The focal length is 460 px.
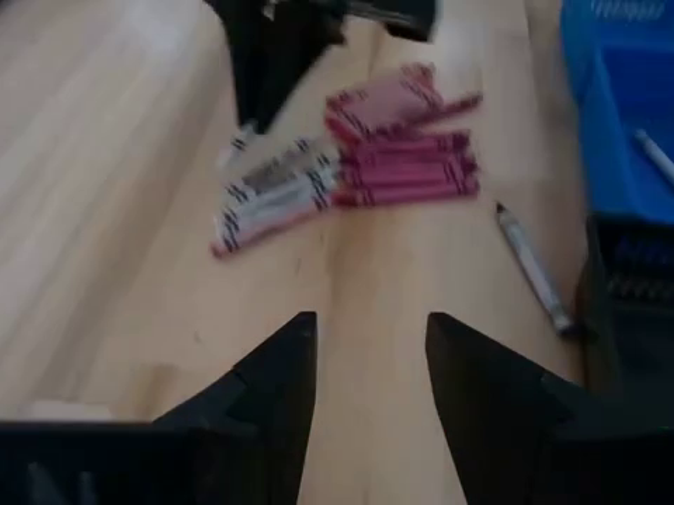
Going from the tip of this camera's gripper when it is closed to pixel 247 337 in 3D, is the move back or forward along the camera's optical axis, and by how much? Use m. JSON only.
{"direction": "forward", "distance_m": 0.125}

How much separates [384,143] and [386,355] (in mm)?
153

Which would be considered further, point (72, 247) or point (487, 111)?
point (487, 111)

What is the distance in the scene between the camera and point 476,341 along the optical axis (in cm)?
8.7

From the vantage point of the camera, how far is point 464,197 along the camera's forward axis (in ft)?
0.957

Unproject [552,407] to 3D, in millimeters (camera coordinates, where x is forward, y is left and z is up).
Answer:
(62, -30, -21)

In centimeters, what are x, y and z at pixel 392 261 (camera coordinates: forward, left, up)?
(26.2, -3.2, -0.5)

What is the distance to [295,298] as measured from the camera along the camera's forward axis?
9.79 inches

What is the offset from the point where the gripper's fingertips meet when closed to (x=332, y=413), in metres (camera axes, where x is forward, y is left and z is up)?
(0.102, 0.012, -0.055)

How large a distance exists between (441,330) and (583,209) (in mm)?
234

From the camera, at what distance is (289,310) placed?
24.4 centimetres

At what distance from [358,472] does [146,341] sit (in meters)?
0.124

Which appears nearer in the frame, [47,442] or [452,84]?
[47,442]

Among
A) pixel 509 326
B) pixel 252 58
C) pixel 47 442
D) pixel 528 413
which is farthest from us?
pixel 252 58

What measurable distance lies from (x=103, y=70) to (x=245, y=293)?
26.6cm

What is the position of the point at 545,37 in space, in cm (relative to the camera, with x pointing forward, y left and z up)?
(40.3, -18.5, 19.1)

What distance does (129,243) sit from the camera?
0.895 ft

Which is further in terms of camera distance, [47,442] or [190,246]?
[190,246]

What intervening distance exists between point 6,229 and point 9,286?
0.047 metres

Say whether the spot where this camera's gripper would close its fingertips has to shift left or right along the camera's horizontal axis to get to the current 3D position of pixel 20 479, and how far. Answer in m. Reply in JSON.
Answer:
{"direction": "left", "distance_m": 0.034}

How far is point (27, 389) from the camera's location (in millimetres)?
218

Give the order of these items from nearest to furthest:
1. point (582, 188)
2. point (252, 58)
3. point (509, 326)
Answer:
point (509, 326) → point (252, 58) → point (582, 188)

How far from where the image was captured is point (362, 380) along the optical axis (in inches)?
8.67

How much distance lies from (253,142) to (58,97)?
6.88 inches

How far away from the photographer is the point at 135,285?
25.5 centimetres

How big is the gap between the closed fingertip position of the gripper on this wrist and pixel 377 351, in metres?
0.124

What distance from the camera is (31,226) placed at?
0.922ft
